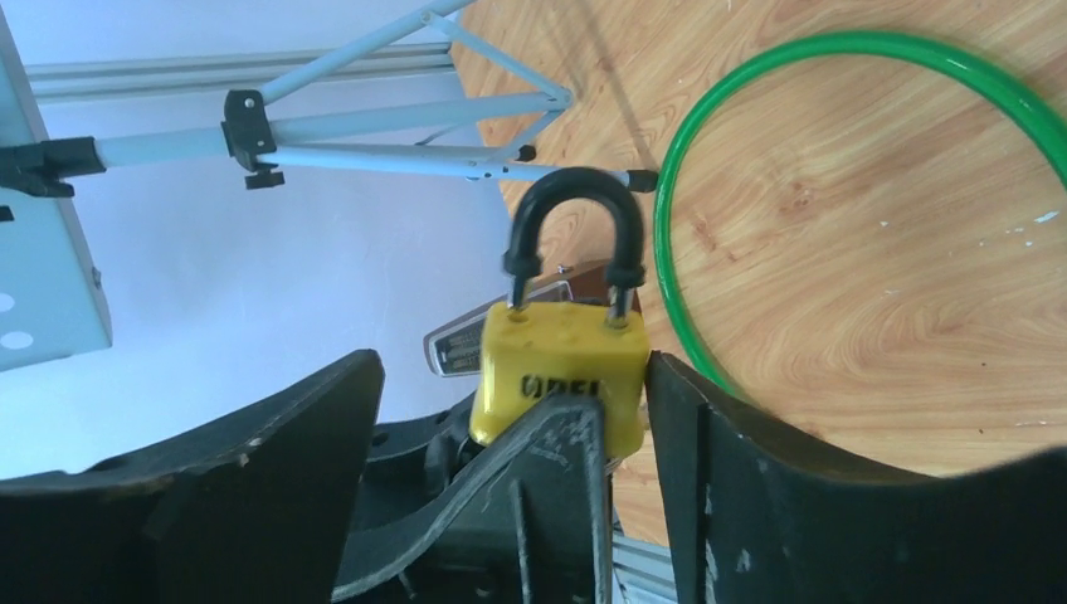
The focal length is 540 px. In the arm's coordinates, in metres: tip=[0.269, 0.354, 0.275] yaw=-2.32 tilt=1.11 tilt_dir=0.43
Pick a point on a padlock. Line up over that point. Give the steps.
Padlock: pixel (561, 346)
Where the gripper would land: (1005, 203)
Error right in the image ≈ 0.014 m (measured parallel to the ground, though from here the point appears left of the landing spot)
Error up in the image ≈ 0.012 m (measured parallel to the ground, though from here the point appears below the landing spot)
Image right, in the arm's axes = (cos(yaw), sin(yaw)) = (cos(-2.32), sin(-2.32)) = (-0.681, -0.732)
Image up, in the arm's axes = (-sin(yaw), cos(yaw)) = (0.732, -0.681)
Move = error right · image right + error up · image up = 0.014 · (-0.681, -0.732) + 0.012 · (0.732, -0.681) = (-0.001, -0.018) m
New position = tip + move = (0.269, 0.354) + (-0.001, -0.018) = (0.268, 0.336) m
Distance to move = √((-0.001)² + (-0.018)²) = 0.018 m
Lined up before moving (within 0.02 m)? 0.018 < 0.02, so yes
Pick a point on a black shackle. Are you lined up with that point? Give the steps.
Black shackle: pixel (571, 183)
Where the gripper would land: (1005, 203)
Error right in the image ≈ 0.005 m (measured parallel to the ground, though from here the point appears left of the landing spot)
Error up in the image ≈ 0.050 m
Image right, in the arm's axes = (cos(yaw), sin(yaw)) = (cos(-2.32), sin(-2.32)) = (-0.681, -0.732)
Image up, in the arm's axes = (-sin(yaw), cos(yaw)) = (0.732, -0.681)
Move = error right · image right + error up · image up = 0.005 · (-0.681, -0.732) + 0.050 · (0.732, -0.681) = (0.033, -0.038) m
New position = tip + move = (0.269, 0.354) + (0.033, -0.038) = (0.302, 0.316) m
Distance to move = √(0.033² + (-0.038)²) = 0.050 m
Lined up (within 0.02 m)? 0.050 ≥ 0.02, so no
